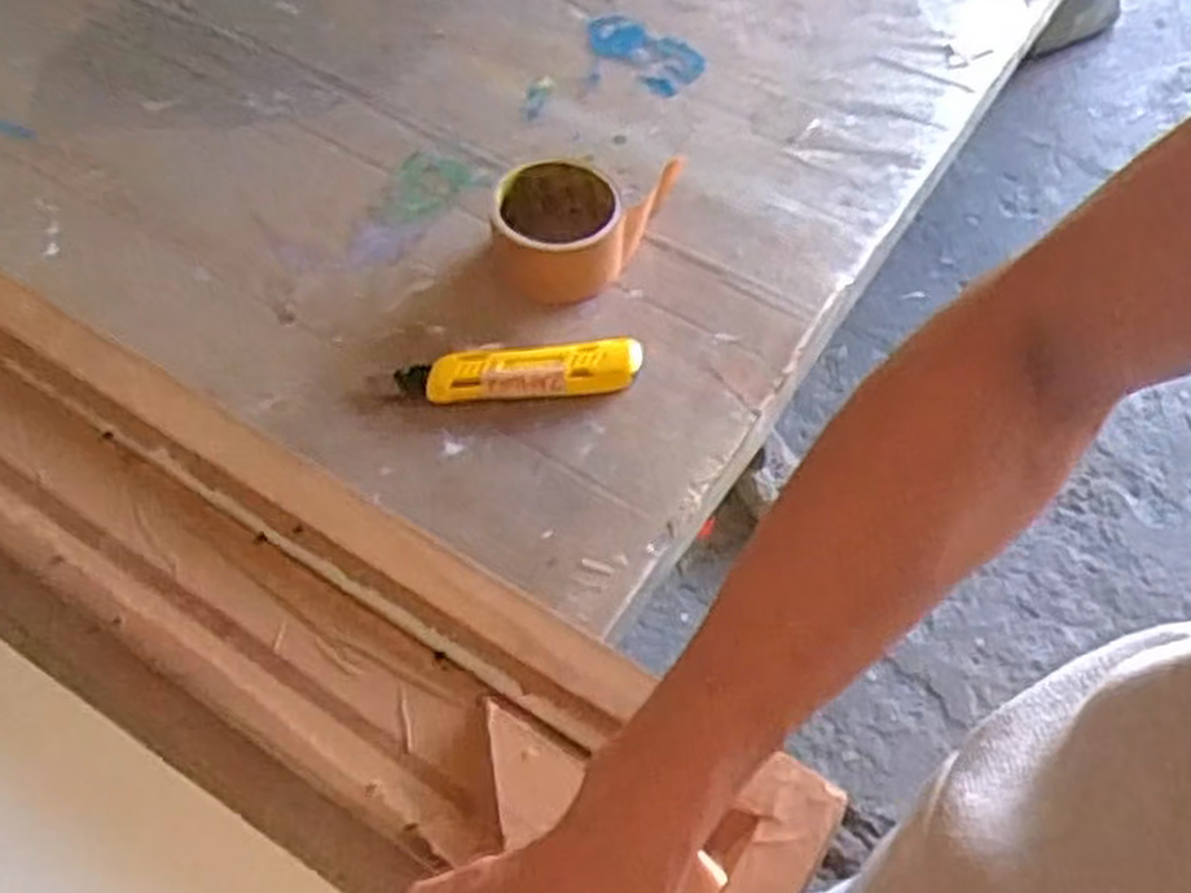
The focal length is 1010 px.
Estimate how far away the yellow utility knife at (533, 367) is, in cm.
61.9
